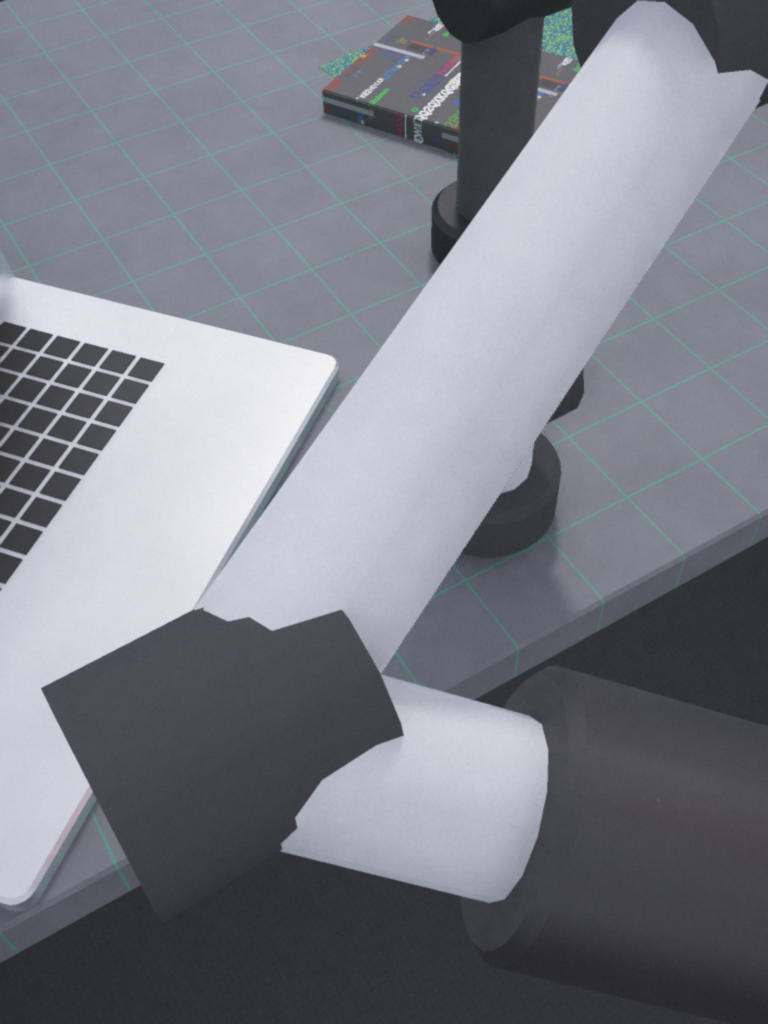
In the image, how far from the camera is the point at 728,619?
5.109 feet

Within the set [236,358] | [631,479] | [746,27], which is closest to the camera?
[746,27]

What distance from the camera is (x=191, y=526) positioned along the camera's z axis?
56.7cm

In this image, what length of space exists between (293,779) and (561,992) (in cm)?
115.3

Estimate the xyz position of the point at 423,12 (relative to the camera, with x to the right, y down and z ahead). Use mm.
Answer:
(33, -422, 926)

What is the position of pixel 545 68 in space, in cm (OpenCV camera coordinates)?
(12.2, -33.5, 82.7)

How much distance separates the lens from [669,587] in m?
0.578

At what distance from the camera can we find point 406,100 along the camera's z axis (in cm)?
80.4

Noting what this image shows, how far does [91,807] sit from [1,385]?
27.1 cm

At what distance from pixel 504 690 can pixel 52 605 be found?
1030 millimetres

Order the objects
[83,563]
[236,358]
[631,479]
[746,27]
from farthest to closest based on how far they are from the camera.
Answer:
[236,358]
[631,479]
[83,563]
[746,27]

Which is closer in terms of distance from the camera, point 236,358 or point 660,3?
point 660,3

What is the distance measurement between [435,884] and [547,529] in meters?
0.338

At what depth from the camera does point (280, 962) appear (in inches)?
50.22

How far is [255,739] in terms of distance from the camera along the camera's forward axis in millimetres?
224

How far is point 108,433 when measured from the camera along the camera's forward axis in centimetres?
60.8

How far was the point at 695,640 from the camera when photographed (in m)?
1.537

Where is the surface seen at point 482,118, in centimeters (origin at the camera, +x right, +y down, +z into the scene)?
(5.6, -22.5, 62.8)

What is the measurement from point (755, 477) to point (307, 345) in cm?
27.2

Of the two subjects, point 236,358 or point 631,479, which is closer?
point 631,479

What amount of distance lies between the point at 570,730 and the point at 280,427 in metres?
0.394

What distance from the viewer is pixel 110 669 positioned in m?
0.233
